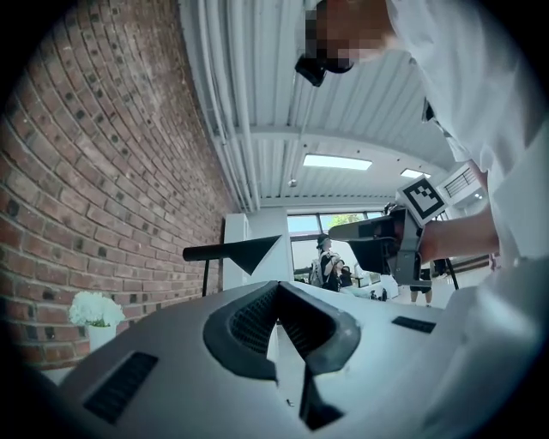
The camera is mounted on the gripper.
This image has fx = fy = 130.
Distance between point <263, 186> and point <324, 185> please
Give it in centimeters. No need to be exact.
The 3D distance between point <263, 186> and point <324, 185> comes to 145 cm.
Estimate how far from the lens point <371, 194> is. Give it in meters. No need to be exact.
Point <371, 194> has a depth from the camera of 3.41 m.
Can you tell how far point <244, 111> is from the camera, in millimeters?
From where the picture was taken, point <244, 111> is about 1051 mm away.
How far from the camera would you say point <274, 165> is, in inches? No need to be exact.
Along the camera's viewing axis, point <274, 165> is 91 in out.
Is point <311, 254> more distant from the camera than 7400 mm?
No
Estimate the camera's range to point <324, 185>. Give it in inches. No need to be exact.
Looking through the camera, point <324, 185> is about 117 in away.
